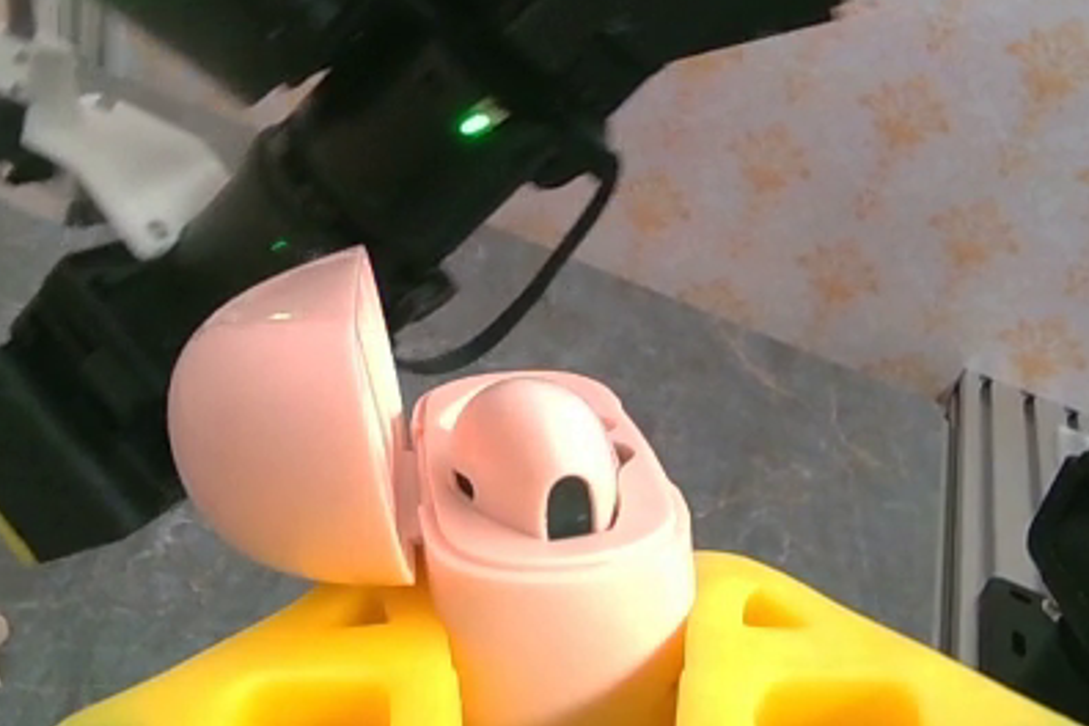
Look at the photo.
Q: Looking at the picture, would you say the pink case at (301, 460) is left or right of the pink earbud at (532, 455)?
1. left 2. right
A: 1
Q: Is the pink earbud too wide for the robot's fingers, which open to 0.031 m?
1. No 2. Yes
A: 1
